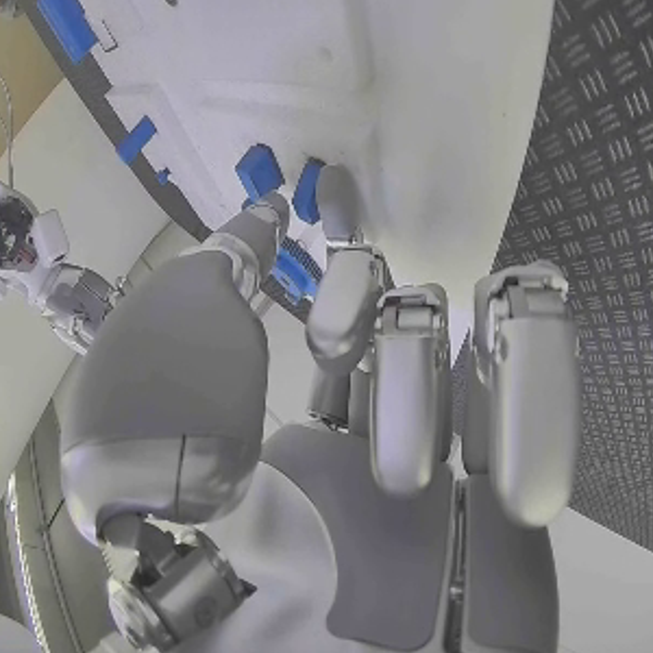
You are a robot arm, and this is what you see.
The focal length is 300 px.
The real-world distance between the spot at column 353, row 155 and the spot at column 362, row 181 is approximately 1.0 centimeters.
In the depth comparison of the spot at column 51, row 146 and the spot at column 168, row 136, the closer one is the spot at column 168, row 136.
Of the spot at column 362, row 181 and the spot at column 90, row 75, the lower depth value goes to the spot at column 362, row 181.
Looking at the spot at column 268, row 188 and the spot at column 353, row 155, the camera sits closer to the spot at column 353, row 155.
